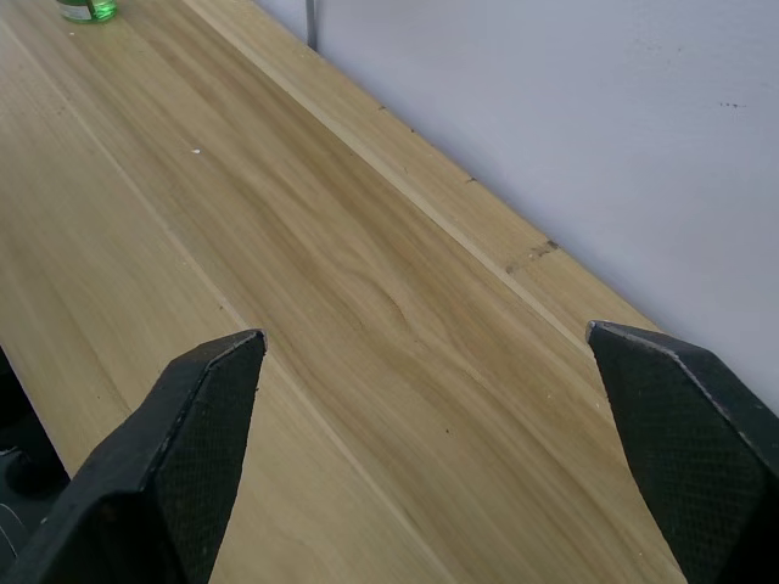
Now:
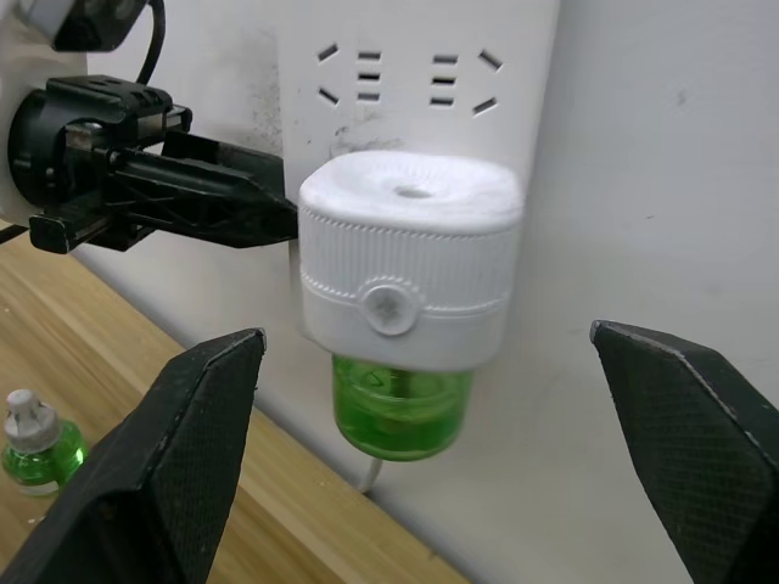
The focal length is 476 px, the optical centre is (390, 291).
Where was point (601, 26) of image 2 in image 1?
out of view
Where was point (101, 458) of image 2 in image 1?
on the gripper
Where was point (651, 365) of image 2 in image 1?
on the gripper
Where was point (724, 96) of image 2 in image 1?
out of view
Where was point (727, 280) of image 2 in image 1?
out of view
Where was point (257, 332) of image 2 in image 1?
on the gripper
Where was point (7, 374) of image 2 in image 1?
out of view
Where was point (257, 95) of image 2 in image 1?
out of view
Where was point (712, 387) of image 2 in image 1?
on the gripper
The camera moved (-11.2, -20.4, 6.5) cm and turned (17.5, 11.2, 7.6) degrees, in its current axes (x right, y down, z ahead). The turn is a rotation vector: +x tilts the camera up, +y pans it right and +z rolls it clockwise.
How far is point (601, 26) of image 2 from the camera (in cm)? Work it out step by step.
Same point in image 1: out of view, so can't triangulate
Depth ≈ 14.9 cm
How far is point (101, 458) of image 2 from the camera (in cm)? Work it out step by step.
Same point in image 1: it moves with the camera, so can't triangulate
Depth ≈ 6.0 cm
